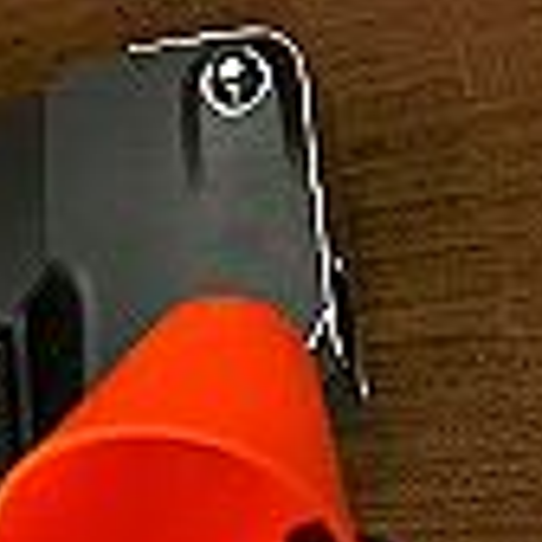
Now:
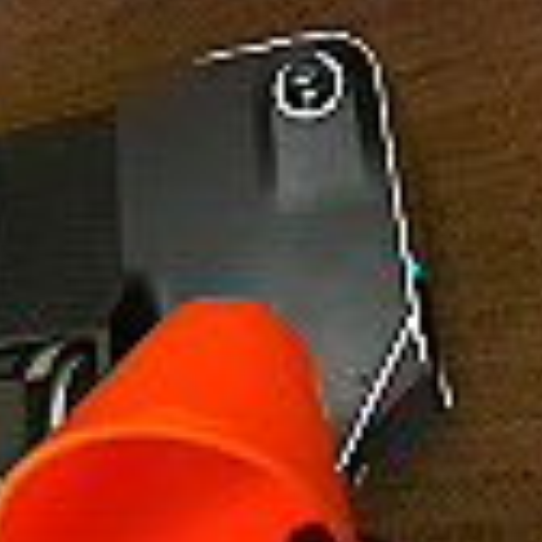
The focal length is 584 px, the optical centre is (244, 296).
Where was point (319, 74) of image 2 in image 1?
[245, 69]
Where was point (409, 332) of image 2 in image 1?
[325, 325]
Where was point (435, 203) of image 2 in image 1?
[364, 200]
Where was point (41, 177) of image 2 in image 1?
out of view
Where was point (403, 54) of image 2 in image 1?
[336, 53]
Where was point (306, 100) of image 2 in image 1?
[233, 94]
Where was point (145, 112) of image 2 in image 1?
[72, 100]
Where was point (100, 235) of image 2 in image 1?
[25, 223]
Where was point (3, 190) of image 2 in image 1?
out of view
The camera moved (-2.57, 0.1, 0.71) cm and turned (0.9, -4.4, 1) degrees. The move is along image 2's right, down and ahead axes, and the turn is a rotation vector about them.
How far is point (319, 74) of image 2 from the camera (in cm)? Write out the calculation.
Match in image 1: (245, 69)
Lens distortion: small
With the camera's turn undone = (245, 69) rotated by (-0.9, 4.4, -1) degrees = (286, 79)
Disparity in x = 286 − 319 = -33 px
Pixels from centre = 286 − 244 = 42 px
Depth = (focal length × move right − pixels from centre × move ahead) / disparity = (584 × (-2.57) − 42 × 0.71) / (-33) = (-1500.88 − 29.82) / (-33) = -1530.7 / (-33) = 46.4 cm
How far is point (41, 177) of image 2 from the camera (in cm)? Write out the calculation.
Match in image 1: out of view, so can't triangulate
Estimated depth ≈ 58.3 cm
